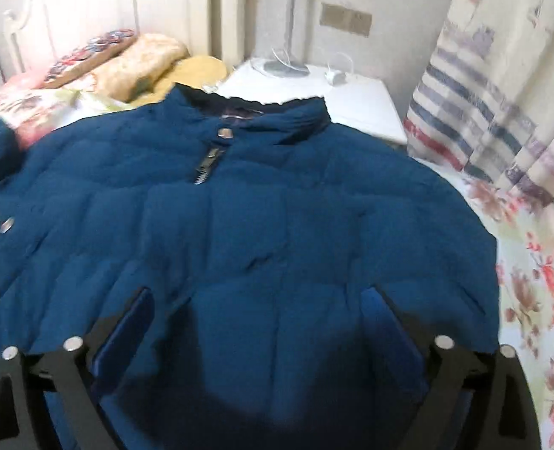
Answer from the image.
- How far is pixel 90,178 located from pixel 448,171?
A. 16 inches
B. 27 inches
- A
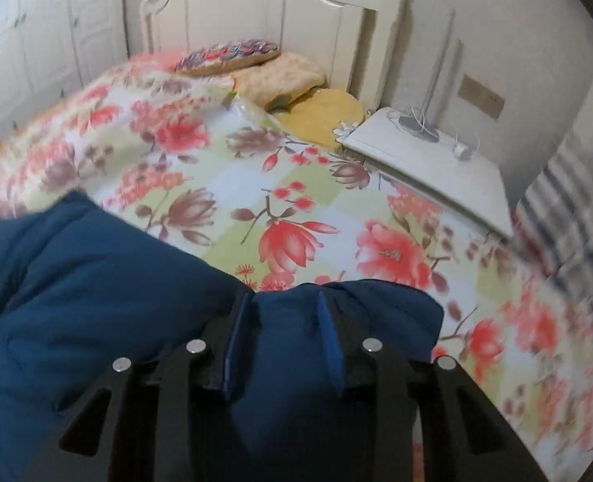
- How far is pixel 292,103 located from pixel 486,181?
A. 26 inches
B. 42 inches
- A
